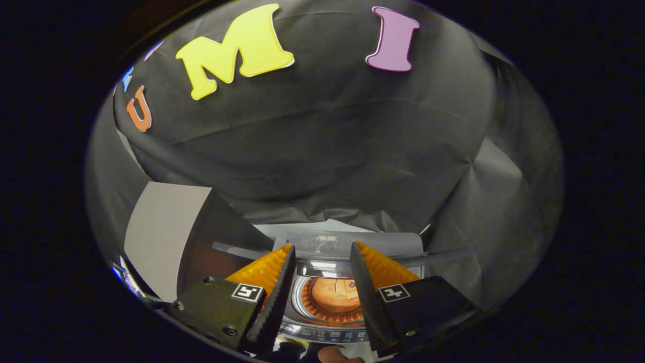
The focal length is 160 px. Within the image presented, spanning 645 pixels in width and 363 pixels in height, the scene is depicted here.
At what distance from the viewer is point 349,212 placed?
3.683ft

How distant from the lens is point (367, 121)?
1.589 feet

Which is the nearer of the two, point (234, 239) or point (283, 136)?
point (234, 239)

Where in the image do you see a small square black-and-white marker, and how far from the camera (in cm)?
(248, 292), 5.8 cm

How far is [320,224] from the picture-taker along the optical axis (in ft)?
3.933

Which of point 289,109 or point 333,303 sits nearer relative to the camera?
point 289,109

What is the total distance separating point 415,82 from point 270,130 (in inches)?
19.52

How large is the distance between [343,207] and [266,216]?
607 mm

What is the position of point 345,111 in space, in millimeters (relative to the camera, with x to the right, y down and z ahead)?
(57, -255, 446)

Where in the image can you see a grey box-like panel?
(163,237)

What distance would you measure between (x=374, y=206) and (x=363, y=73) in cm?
81.9

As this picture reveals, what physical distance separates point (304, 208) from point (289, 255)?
1044 mm

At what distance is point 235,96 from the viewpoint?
0.334 metres

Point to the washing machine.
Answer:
[327,308]

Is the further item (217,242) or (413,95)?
(413,95)

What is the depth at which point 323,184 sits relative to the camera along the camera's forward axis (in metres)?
0.850

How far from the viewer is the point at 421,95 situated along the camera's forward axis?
35.7 cm

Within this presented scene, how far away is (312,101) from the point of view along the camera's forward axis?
40.4 cm

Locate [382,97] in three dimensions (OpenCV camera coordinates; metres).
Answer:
(0.165, -0.297, 0.394)

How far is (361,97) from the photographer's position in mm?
399
